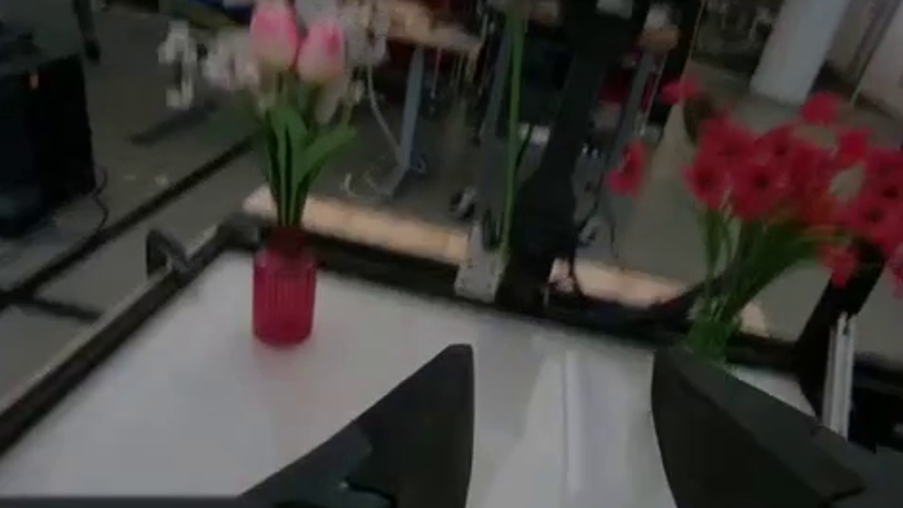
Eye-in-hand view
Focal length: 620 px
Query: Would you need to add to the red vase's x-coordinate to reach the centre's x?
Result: Yes.
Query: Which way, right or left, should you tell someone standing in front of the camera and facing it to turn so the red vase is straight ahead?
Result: Right.
